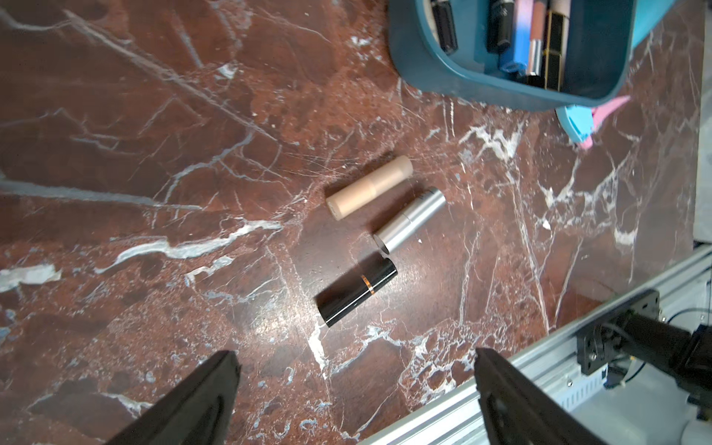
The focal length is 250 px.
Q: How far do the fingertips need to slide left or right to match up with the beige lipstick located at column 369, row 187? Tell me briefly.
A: Just about 1.3 cm right.
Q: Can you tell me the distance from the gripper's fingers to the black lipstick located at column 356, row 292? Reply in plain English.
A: Around 12.7 cm to the black lipstick located at column 356, row 292.
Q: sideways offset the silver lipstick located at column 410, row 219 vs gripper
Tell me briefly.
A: 5.2 cm right.
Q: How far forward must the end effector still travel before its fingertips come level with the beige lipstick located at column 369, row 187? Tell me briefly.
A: Roughly 14.4 cm ahead of the tips.
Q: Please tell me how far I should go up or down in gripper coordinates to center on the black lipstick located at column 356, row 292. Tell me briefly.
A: Shift 6.5 cm down.
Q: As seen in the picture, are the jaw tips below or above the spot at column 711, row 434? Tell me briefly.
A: The jaw tips appear above the spot at column 711, row 434 in the picture.
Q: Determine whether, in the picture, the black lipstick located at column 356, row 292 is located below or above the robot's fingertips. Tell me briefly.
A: In the picture, the black lipstick located at column 356, row 292 is above the robot's fingertips.
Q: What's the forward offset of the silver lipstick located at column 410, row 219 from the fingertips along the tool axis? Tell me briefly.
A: I'd say 14.4 cm.
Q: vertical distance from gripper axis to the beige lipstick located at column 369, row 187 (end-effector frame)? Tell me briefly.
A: 1.5 cm up in the tool frame.
